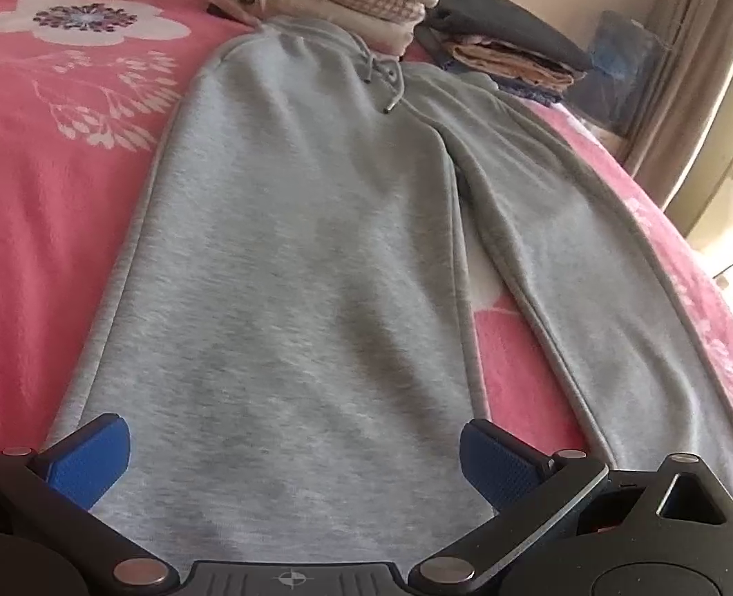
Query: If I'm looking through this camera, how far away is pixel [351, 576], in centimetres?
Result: About 6.3 centimetres
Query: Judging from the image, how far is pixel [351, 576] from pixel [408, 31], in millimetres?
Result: About 738 millimetres
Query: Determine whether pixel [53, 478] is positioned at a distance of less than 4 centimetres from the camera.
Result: No
